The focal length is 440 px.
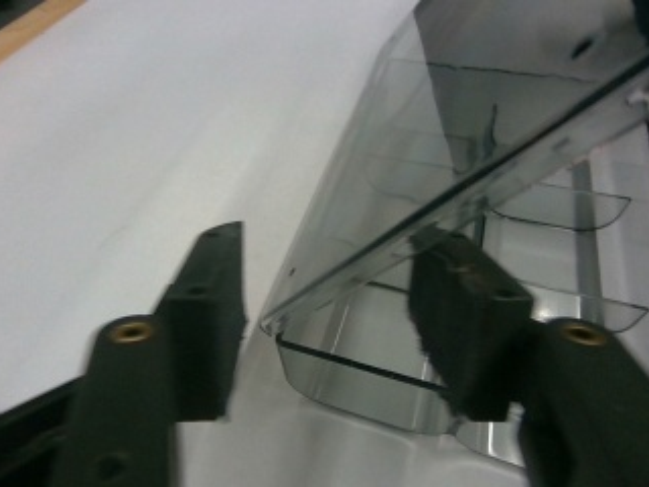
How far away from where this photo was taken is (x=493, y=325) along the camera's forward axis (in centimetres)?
7.7

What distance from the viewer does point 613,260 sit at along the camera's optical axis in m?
0.21

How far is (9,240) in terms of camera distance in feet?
0.75

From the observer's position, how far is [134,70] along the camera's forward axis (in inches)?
13.47

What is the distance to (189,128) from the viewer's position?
289 mm

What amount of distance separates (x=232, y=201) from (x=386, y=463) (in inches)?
5.97

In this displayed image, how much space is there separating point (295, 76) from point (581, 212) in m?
0.21

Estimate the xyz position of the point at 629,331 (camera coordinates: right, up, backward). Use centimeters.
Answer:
(12.3, -3.6, -18.8)

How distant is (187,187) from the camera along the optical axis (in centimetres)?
25.2

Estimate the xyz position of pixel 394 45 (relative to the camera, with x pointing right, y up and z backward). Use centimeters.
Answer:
(5.3, 15.2, -34.4)

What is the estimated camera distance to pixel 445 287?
88 millimetres

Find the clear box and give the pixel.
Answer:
[510, 203]

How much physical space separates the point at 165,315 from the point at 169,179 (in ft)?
0.66

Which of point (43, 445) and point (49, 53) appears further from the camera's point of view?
point (49, 53)

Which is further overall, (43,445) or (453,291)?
(453,291)

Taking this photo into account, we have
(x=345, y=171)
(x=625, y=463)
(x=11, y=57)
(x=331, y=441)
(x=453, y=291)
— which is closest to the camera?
(x=625, y=463)

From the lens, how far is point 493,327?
0.08 m

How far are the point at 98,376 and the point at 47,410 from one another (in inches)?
0.48
